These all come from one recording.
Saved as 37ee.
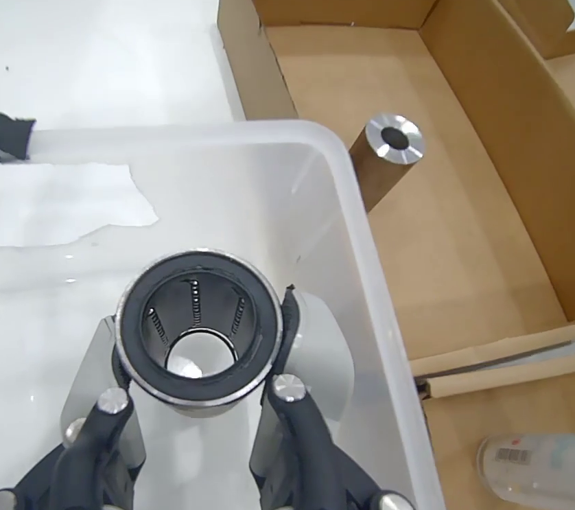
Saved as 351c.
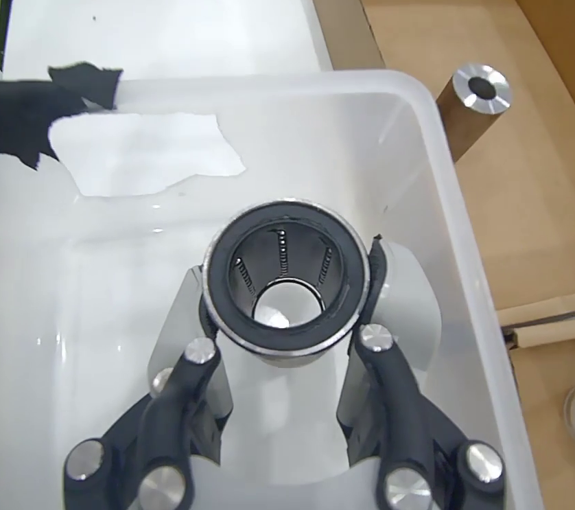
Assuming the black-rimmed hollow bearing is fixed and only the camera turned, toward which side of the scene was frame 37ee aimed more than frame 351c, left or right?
Right
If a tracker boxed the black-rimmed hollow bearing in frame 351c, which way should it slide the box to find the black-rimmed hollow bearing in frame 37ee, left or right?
Left
